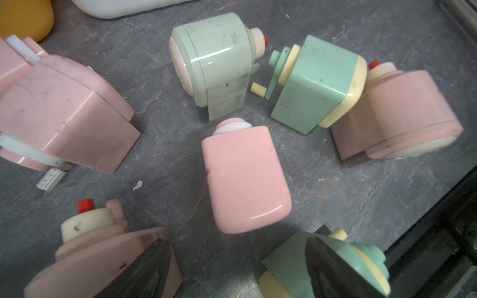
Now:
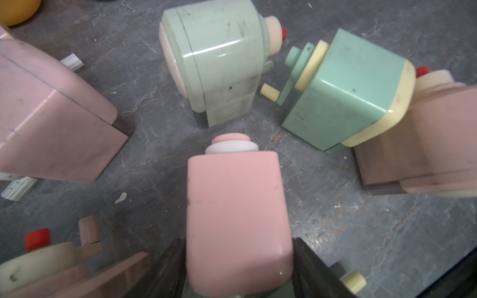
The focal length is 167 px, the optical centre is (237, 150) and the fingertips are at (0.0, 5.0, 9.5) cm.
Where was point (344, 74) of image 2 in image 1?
[313, 68]
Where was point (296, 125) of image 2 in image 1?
[282, 114]
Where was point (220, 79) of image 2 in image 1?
[219, 78]
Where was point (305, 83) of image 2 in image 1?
[285, 78]
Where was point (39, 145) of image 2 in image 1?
[80, 135]
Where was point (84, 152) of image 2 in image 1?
[109, 144]
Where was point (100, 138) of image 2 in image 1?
[121, 133]
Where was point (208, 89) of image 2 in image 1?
[210, 86]
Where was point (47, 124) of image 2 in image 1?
[86, 118]
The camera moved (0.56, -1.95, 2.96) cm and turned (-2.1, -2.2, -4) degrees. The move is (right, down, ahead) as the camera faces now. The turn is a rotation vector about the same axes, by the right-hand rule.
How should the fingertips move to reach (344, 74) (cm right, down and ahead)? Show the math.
Same point in image 1: (313, 68)
Lens distortion: small
With the camera's turn undone = (313, 68) rotated by (2.1, 2.2, 4) degrees = (328, 65)
Parallax in x = 328 − 344 = -16 px
Pixels from centre = 328 − 237 = 91 px
Depth = (focal length × move right − pixels from centre × move ahead) ÷ parallax = (167 × 0.56 − 91 × 2.96) ÷ (-16) = (93.52 − 269.36) ÷ (-16) = -175.84 ÷ (-16) = 11.0 cm
Right of the camera ≈ 7.1 cm
Down from the camera ≈ -4.7 cm
From the fingertips = (right, down, depth) − fingertips = (7.1, -4.7, 11.0) − (0.0, 5.0, 9.5) = (7.1, -9.7, 1.5) cm
If I closed now, would that point be between the fingertips? no
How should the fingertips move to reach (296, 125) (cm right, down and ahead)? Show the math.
Same point in image 1: (282, 114)
Lens distortion: small
With the camera's turn undone = (282, 114) rotated by (2.1, 2.2, 4) degrees = (292, 111)
Parallax in y = 111 − 125 = -14 px
Pixels from centre = 111 − 150 = -39 px
Depth = (focal length × move down − pixels from centre × move ahead) ÷ parallax = (167 × (-1.95) − (-39) × 2.96) ÷ (-14) = (-325.65 − (-115.44)) ÷ (-14) = -210.21 ÷ (-14) = 15.0 cm
Right of the camera ≈ 5.4 cm
Down from the camera ≈ -2.1 cm
From the fingertips = (right, down, depth) − fingertips = (5.4, -2.1, 15.0) − (0.0, 5.0, 9.5) = (5.4, -7.1, 5.5) cm
If I closed now, would that point be between the fingertips? no
